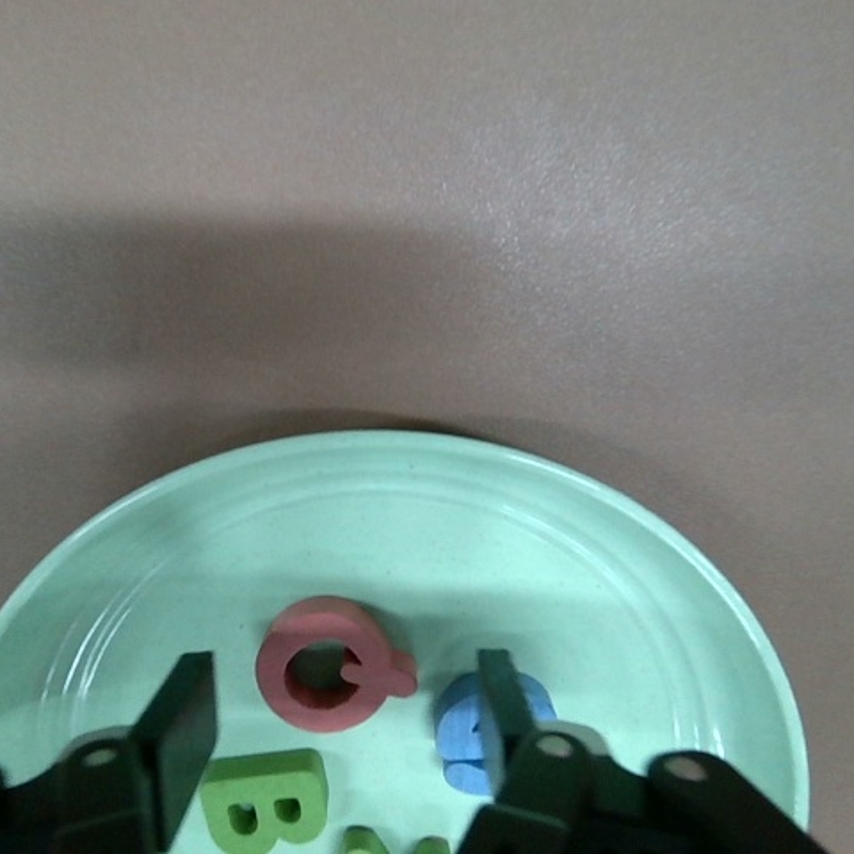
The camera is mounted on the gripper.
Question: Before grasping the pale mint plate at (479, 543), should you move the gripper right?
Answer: Yes

